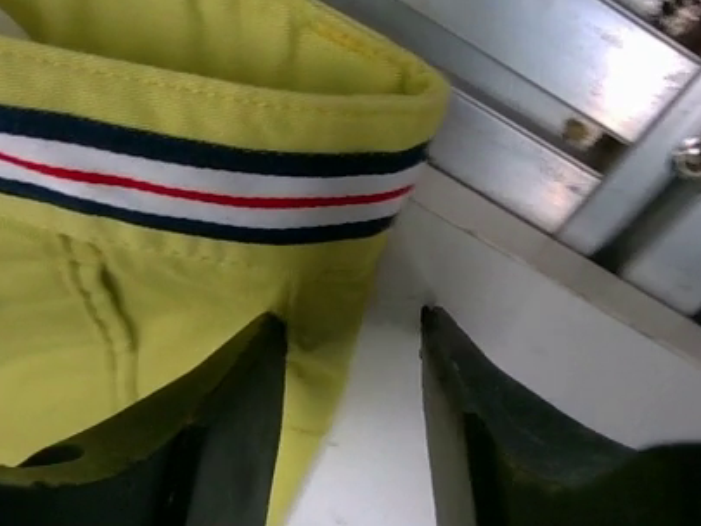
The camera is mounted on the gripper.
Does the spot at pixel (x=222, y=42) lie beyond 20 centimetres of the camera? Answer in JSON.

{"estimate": false}

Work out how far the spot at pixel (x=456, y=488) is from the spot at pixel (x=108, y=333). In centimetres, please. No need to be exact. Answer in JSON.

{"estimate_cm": 11}

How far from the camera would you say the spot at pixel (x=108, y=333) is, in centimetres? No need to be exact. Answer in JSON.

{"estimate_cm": 16}

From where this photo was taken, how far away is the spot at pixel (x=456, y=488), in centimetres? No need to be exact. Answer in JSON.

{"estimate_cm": 9}

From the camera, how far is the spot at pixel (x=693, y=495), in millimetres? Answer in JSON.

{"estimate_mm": 32}

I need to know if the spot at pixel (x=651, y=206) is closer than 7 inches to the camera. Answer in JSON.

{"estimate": true}

